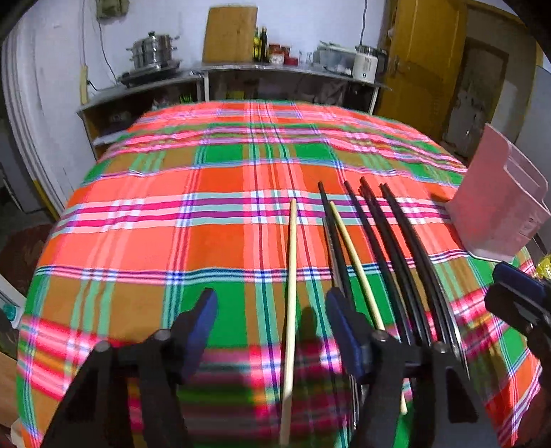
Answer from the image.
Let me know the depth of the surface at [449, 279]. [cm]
I'd say 16.1 cm.

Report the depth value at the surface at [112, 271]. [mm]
Approximately 134 mm.

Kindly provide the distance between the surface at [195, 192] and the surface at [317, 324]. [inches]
6.2 in

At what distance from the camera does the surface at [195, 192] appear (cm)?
It's about 20.0 cm away.

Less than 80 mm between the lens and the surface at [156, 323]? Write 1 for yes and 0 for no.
0

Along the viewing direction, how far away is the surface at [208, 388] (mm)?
I'd say 95 mm.

